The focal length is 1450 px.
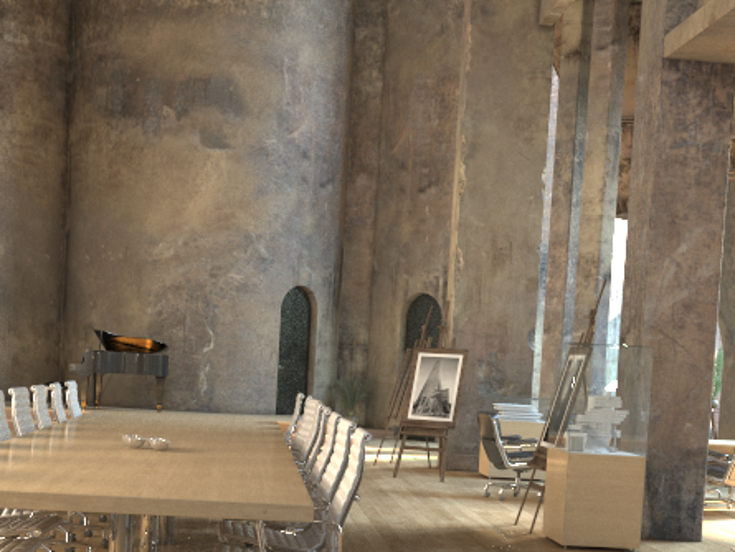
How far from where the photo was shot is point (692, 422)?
38.5 feet

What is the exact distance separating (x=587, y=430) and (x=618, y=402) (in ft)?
3.65

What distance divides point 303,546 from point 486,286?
1220cm

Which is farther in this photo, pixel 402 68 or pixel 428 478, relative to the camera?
pixel 402 68

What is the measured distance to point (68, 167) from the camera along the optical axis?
2658 centimetres

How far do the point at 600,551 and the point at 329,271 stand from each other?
52.4 ft

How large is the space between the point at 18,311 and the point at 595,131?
38.3ft

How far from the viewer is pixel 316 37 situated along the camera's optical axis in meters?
25.9

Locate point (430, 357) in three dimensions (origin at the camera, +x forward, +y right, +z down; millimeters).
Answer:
(17129, 740, 970)

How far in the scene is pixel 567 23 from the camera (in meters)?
20.1

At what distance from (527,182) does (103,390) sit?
9.69 metres

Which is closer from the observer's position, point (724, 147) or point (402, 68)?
point (724, 147)

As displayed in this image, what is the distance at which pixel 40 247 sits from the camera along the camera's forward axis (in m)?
25.8

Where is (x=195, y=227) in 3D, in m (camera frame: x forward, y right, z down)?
(24.90, -2.91, -0.80)

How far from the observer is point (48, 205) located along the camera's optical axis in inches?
1023

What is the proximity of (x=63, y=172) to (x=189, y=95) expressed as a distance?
10.0ft

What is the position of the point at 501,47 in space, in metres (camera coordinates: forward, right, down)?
(18.88, 1.69, -2.85)

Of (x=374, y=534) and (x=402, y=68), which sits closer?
(x=374, y=534)

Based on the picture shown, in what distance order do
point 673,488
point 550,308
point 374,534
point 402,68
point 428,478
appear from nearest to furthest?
point 374,534 < point 673,488 < point 428,478 < point 550,308 < point 402,68

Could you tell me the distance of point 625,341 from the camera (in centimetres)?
1227

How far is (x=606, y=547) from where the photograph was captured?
10944mm

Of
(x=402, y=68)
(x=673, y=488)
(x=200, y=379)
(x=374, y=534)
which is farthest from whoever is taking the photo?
(x=402, y=68)

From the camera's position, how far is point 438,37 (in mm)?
26057
